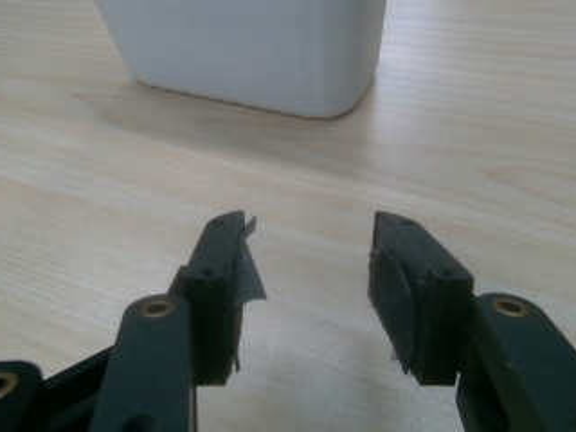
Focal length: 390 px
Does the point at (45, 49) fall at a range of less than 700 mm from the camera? Yes
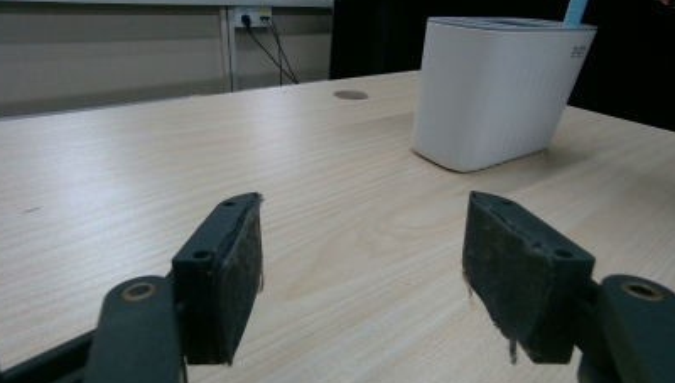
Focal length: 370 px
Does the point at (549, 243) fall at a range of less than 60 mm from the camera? No
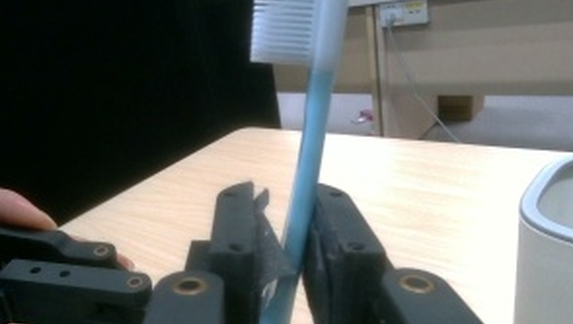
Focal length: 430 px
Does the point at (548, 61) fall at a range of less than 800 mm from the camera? No
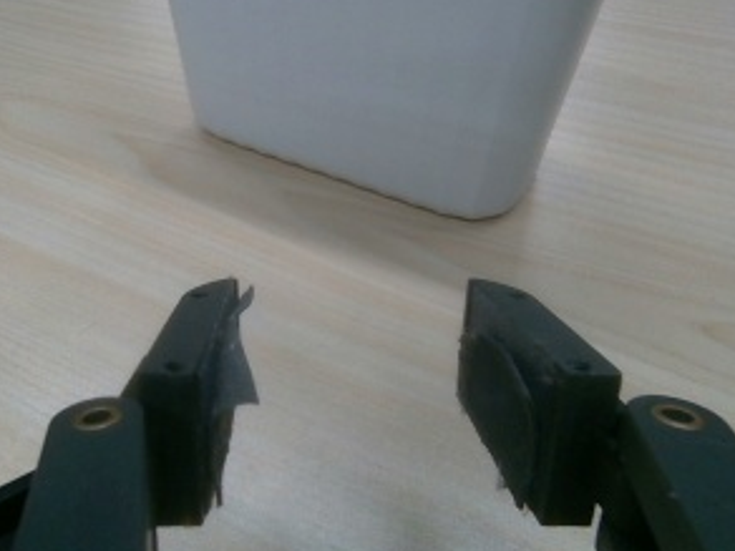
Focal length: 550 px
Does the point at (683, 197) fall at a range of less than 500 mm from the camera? Yes
